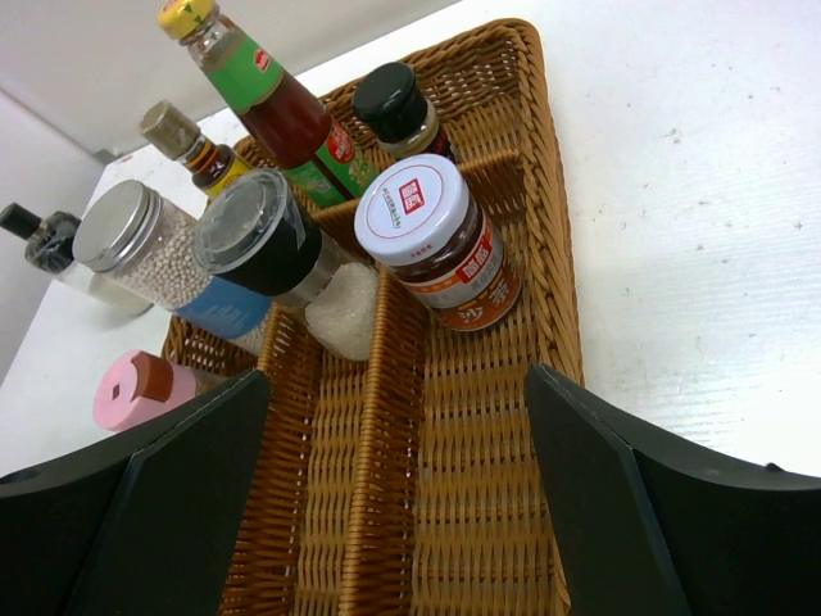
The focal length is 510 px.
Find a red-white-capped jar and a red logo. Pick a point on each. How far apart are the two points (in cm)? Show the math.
Red-white-capped jar: at (420, 223), depth ≈ 24.0 cm
Red logo: at (412, 191), depth ≈ 25.2 cm
Gap in the image plane ≈ 1.8 cm
Depth gap = 25.2 − 24.0 = 1.2 cm
Total distance = √(gap in the image plane² + depth gap²) = √(1.8² + 1.2²) = 2.2 cm
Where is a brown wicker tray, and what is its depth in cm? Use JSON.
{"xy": [398, 499], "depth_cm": 27.0}
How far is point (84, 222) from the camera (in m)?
0.301
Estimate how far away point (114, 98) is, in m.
0.693
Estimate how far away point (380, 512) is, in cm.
25.2
